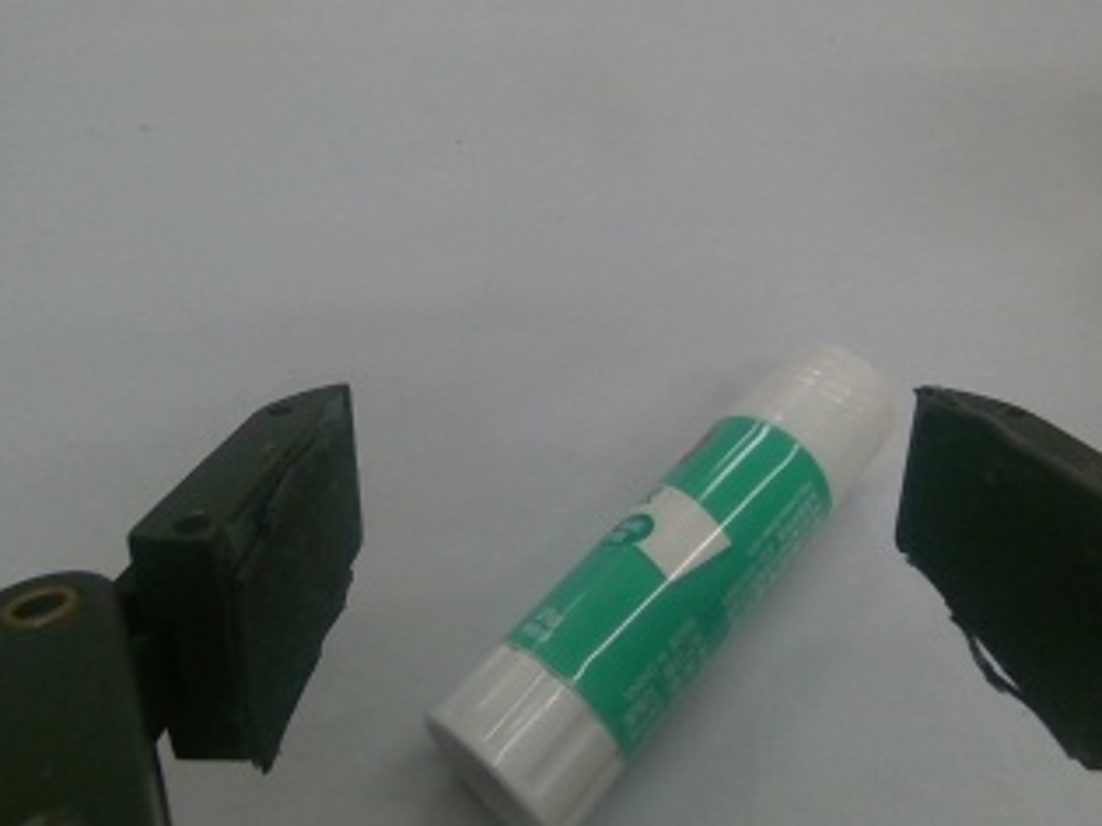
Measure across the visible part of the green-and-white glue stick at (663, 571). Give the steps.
Physical size ≈ 2.3 cm
Endpoints: (615, 525), (727, 632)
Apparent size = sqrt((727 - 615)^2 + (632 - 525)^2) = 155 px
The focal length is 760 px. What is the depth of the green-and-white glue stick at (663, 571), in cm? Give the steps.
Depth = focal length * physical size / apparent size = 760 * 2.3 / 155 = 11.3 cm
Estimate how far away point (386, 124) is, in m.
0.202
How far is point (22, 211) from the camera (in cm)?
17.1
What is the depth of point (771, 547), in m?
0.120
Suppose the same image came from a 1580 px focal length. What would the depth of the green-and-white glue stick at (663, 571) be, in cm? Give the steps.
Depth = focal length * physical size / apparent size = 1580 * 2.3 / 155 = 23.4 cm
